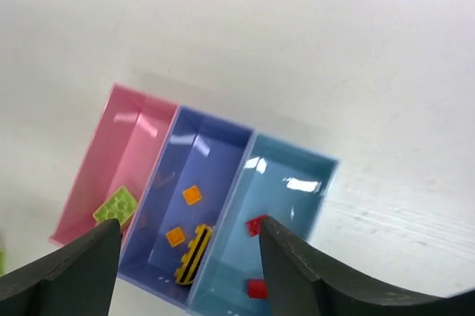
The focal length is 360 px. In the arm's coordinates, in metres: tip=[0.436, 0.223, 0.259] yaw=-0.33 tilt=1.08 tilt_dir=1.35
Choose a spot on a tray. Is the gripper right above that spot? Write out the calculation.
Tray: at (296, 151)
Spot straight below the gripper: (244, 239)
Offset right in the image ≈ 0.055 m
Offset up in the image ≈ 0.074 m
Image right, in the arm's axes = (cos(yaw), sin(yaw)) = (cos(-0.33), sin(-0.33)) = (0.946, -0.324)
Image up, in the arm's axes = (-sin(yaw), cos(yaw)) = (0.324, 0.946)
Move = offset right * image right + offset up * image up = 0.055 * (0.946, -0.324) + 0.074 * (0.324, 0.946) = (0.076, 0.052) m
Goal = tip + move = (0.436, 0.223) + (0.076, 0.052) = (0.512, 0.275) m
Length of the move = sqrt(0.076^2 + 0.052^2) = 0.092 m
Lined up (within 0.02 m)? 0.092 >= 0.02, so no
